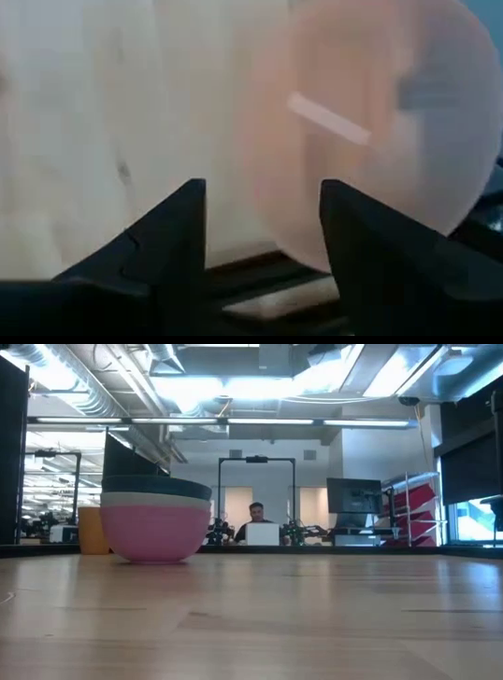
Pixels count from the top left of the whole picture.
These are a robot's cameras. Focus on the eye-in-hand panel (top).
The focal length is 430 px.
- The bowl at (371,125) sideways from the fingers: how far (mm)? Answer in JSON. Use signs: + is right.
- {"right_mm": 120}
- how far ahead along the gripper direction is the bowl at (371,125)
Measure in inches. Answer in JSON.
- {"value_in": 9.7}
